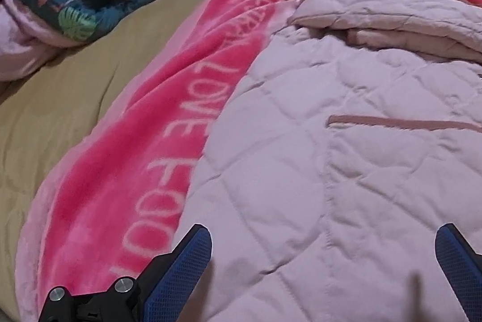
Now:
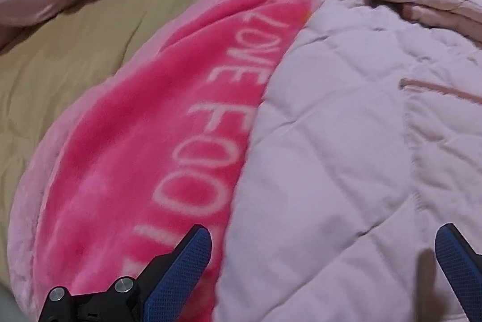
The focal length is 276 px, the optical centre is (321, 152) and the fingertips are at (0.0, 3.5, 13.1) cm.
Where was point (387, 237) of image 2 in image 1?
[291, 275]
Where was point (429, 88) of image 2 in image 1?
[355, 122]
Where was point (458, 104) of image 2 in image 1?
[383, 135]
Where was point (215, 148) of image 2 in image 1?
[167, 199]
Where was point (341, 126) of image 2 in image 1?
[258, 176]
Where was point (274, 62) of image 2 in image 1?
[219, 112]
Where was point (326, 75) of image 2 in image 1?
[254, 125]
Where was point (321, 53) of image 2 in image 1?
[253, 102]
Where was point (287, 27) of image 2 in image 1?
[236, 72]
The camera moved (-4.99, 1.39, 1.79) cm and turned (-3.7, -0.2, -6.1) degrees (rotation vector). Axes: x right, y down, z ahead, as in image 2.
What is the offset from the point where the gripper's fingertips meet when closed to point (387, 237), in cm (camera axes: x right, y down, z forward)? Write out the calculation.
Same point in image 1: (291, 275)
Lens distortion: too large to triangulate
Depth by eye ≈ 11.5 cm
Right of the camera ≈ 2.9 cm
Down from the camera ≈ 3.8 cm
Offset = (right, down, depth) − fingertips = (2.9, 3.8, 11.5) − (0.0, 3.5, 13.1) = (2.9, 0.3, -1.6) cm
Would the fingertips close on that exact spot? maybe
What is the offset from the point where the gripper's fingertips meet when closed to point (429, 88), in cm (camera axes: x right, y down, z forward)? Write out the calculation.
Same point in image 1: (355, 122)
Lens distortion: too large to triangulate
Depth by eye ≈ 19.1 cm
Right of the camera ≈ 8.1 cm
Down from the camera ≈ -4.7 cm
Offset = (right, down, depth) − fingertips = (8.1, -4.7, 19.1) − (0.0, 3.5, 13.1) = (8.1, -8.2, 6.0) cm
Would the fingertips close on that exact spot? no
